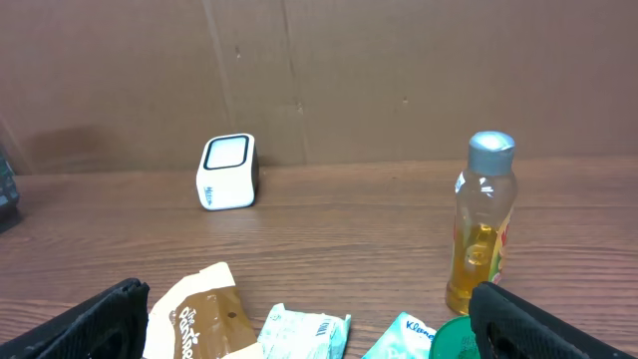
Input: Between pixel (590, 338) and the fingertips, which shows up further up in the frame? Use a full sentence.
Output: In the frame, the fingertips appear further up.
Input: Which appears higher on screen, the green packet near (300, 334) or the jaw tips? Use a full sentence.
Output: The jaw tips are higher in the photo.
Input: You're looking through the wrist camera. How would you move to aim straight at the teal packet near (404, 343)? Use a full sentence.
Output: The planar move that aligns the end effector with the teal packet near (404, 343) is 6.7 centimetres right and 14.6 centimetres down.
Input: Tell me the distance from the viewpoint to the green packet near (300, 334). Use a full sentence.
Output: In camera coordinates, the green packet near (300, 334) has a depth of 27.2 centimetres.
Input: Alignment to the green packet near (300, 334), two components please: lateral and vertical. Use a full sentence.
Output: For the TCP to aim directly at the green packet near (300, 334), the required in-plane correction is 1.4 centimetres left and 16.2 centimetres down.
